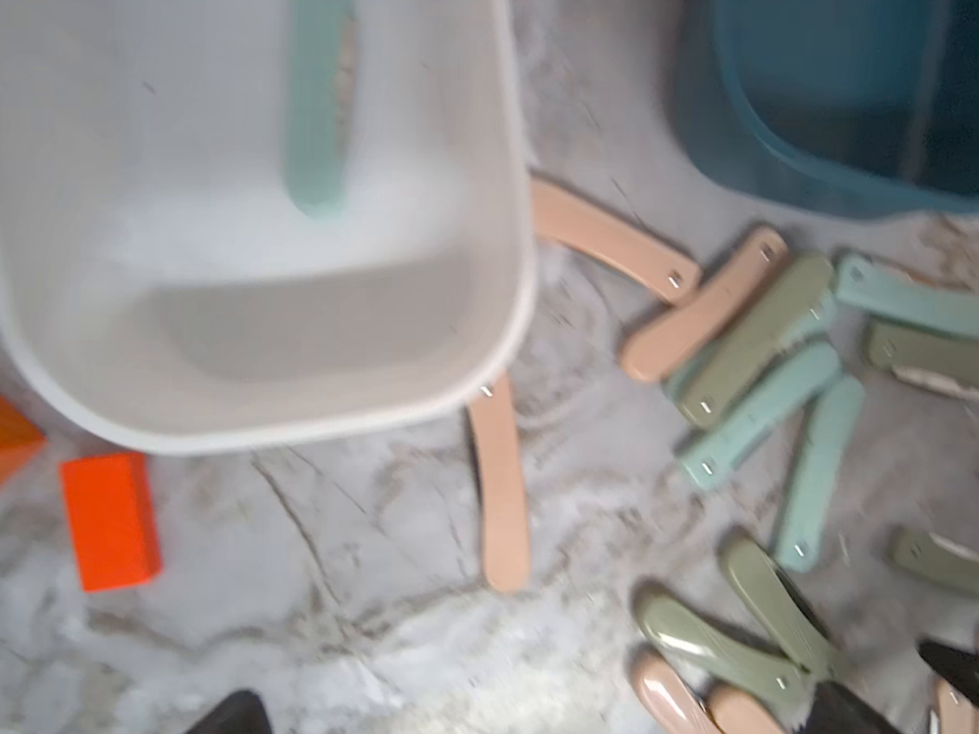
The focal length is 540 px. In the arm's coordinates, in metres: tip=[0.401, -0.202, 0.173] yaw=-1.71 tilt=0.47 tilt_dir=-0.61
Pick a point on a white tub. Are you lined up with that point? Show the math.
White tub: at (204, 319)
Spot straight below the gripper: (459, 501)
Error right in the image ≈ -0.104 m
Error up in the image ≈ 0.078 m
Image right, in the arm's axes = (cos(yaw), sin(yaw)) = (cos(-1.71), sin(-1.71)) = (-0.139, -0.990)
Image up, in the arm's axes = (-sin(yaw), cos(yaw)) = (0.990, -0.139)
Move = error right × image right + error up × image up = -0.104 × (-0.139, -0.990) + 0.078 × (0.990, -0.139) = (0.092, 0.092) m
New position = tip + move = (0.401, -0.202) + (0.092, 0.092) = (0.493, -0.110) m
Length of the move = √(0.092² + 0.092²) = 0.130 m
Lined up (within 0.02 m)? 0.130 ≥ 0.02, so no
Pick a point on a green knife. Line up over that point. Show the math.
Green knife: at (684, 636)
Spot straight below the gripper: (459, 501)
Error right in the image ≈ 0.107 m
Error up in the image ≈ -0.066 m
Image right, in the arm's axes = (cos(yaw), sin(yaw)) = (cos(-1.71), sin(-1.71)) = (-0.139, -0.990)
Image up, in the arm's axes = (-sin(yaw), cos(yaw)) = (0.990, -0.139)
Move = error right × image right + error up × image up = 0.107 × (-0.139, -0.990) + (-0.066) × (0.990, -0.139) = (-0.080, -0.097) m
New position = tip + move = (0.401, -0.202) + (-0.080, -0.097) = (0.321, -0.299) m
Length of the move = √((-0.080)² + (-0.097)²) = 0.126 m
Already lined up (within 0.02 m)? 0.126 ≥ 0.02, so no
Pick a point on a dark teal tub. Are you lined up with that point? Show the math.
Dark teal tub: at (889, 26)
Spot straight below the gripper: (459, 501)
Error right in the image ≈ 0.214 m
Error up in the image ≈ 0.216 m
Image right, in the arm's axes = (cos(yaw), sin(yaw)) = (cos(-1.71), sin(-1.71)) = (-0.139, -0.990)
Image up, in the arm's axes = (-sin(yaw), cos(yaw)) = (0.990, -0.139)
Move = error right × image right + error up × image up = 0.214 × (-0.139, -0.990) + 0.216 × (0.990, -0.139) = (0.184, -0.242) m
New position = tip + move = (0.401, -0.202) + (0.184, -0.242) = (0.585, -0.444) m
Length of the move = √(0.184² + (-0.242)²) = 0.304 m
Lined up (within 0.02 m)? 0.304 ≥ 0.02, so no
